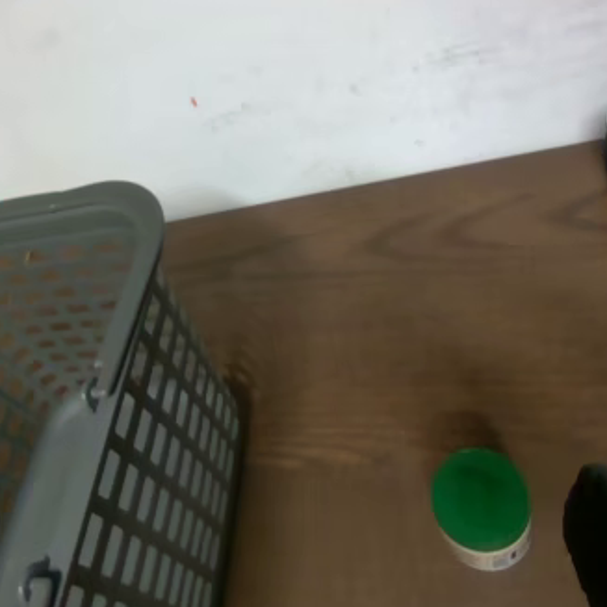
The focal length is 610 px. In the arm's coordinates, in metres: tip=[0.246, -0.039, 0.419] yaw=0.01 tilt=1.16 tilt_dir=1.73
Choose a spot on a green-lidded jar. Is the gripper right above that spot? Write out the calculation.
Green-lidded jar: at (479, 487)
Going straight down, the gripper lands: below the image
Gap right in the image ≈ 0.038 m
Gap up in the image ≈ 0.120 m
Image right, in the arm's axes = (cos(yaw), sin(yaw)) = (cos(0.01), sin(0.01)) = (1.000, 0.010)
Image up, in the arm's axes = (-sin(yaw), cos(yaw)) = (-0.010, 1.000)
Move = gap right · image right + gap up · image up = 0.038 · (1.000, 0.010) + 0.120 · (-0.010, 1.000) = (0.037, 0.120) m
Target = tip + move = (0.246, -0.039) + (0.037, 0.120) = (0.283, 0.081) m
Length of the move = √(0.037² + 0.120²) = 0.126 m
Lined up (within 0.02 m)? 0.126 ≥ 0.02, so no
